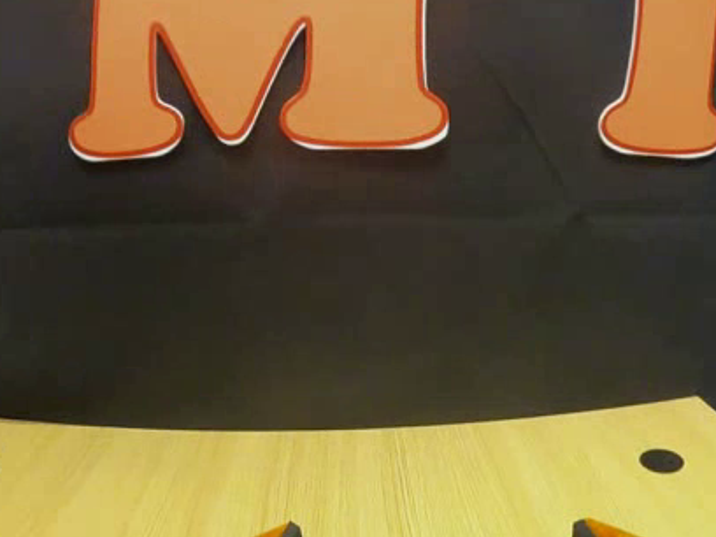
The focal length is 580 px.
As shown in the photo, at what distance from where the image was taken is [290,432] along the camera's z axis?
2.132 feet

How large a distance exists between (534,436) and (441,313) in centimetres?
20.9

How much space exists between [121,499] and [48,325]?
23.2 cm

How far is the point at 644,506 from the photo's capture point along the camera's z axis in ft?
1.523

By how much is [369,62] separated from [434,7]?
8.1 centimetres

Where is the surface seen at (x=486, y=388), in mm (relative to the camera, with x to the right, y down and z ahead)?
(147, 157, 625)

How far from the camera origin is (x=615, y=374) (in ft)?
2.046

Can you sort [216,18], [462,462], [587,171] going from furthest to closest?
[462,462] > [587,171] > [216,18]

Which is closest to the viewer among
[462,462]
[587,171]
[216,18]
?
[216,18]

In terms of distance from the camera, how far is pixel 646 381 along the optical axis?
2.068 feet

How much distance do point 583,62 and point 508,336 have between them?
1.098 ft

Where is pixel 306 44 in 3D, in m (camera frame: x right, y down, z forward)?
(-0.050, -0.221, 0.458)

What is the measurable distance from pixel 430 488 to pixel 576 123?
0.439 m

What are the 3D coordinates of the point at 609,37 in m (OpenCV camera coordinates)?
(0.233, -0.255, 0.461)

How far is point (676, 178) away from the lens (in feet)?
1.707

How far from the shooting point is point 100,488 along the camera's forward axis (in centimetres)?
54.2

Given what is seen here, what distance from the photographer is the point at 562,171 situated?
1.698ft

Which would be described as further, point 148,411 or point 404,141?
point 148,411

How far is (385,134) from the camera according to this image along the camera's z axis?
0.497 meters

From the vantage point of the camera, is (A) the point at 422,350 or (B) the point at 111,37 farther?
(A) the point at 422,350

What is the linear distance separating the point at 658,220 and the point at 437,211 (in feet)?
0.800

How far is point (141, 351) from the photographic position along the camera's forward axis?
0.593 meters

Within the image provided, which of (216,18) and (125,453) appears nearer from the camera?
(216,18)
